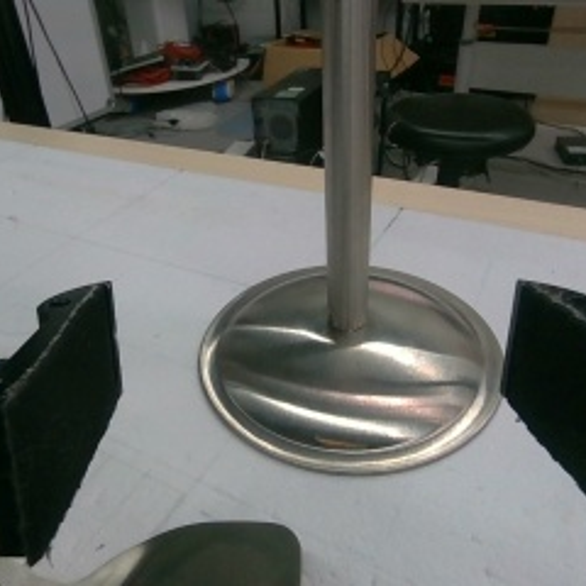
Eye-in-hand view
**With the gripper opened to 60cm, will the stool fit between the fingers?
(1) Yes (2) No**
(1) Yes

